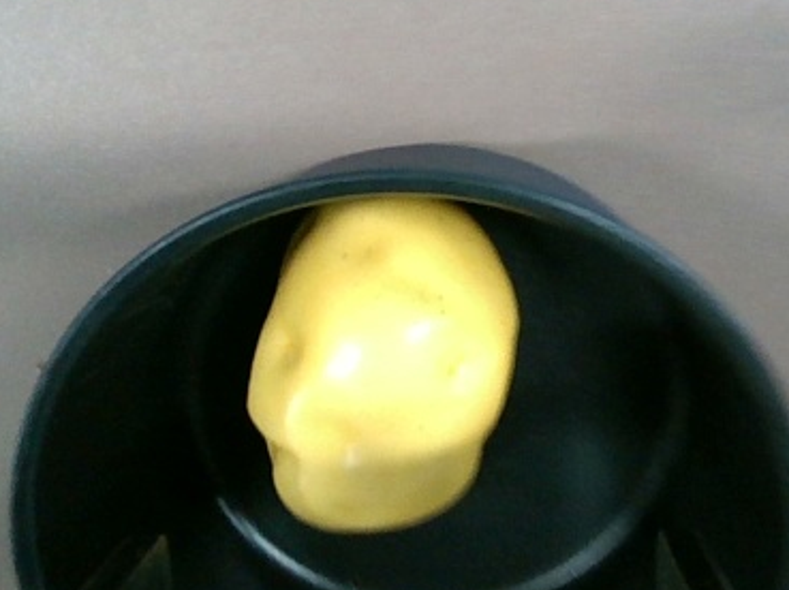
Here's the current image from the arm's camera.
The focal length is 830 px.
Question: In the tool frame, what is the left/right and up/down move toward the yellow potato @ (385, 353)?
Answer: 0.8 cm left, 3.2 cm up

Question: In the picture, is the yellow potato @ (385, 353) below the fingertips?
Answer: No

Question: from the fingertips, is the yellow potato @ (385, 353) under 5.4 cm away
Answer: Yes

